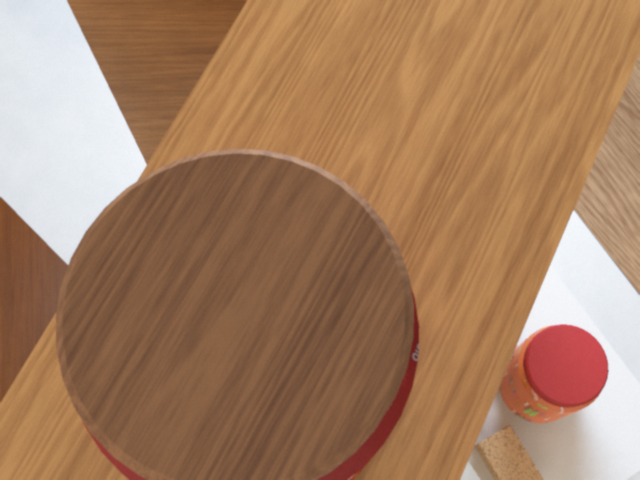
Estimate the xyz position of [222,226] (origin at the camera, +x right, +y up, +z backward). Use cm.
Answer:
(-2.0, 0.3, -16.8)

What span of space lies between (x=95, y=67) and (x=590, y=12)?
2.627 feet

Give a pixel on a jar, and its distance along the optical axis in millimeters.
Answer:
(554,373), 785 millimeters

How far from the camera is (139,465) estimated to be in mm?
153

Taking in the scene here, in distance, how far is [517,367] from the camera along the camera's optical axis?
809mm

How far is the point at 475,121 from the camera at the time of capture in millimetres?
331

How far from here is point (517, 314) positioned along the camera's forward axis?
0.305 metres

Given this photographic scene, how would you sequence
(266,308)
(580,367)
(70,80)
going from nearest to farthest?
(266,308) → (580,367) → (70,80)

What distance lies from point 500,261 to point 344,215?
157mm

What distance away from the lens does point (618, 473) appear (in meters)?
0.873

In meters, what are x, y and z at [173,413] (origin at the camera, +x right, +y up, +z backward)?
(-0.028, -0.033, -0.155)

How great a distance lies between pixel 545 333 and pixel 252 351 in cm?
68.3

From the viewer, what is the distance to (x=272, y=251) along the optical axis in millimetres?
166

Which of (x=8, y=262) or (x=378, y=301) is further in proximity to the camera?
(x=8, y=262)

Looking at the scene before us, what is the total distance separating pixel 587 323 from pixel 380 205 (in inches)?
26.59

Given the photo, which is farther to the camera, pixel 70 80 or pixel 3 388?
pixel 70 80

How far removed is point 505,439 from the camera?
0.859 metres

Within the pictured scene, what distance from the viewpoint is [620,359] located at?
912 mm
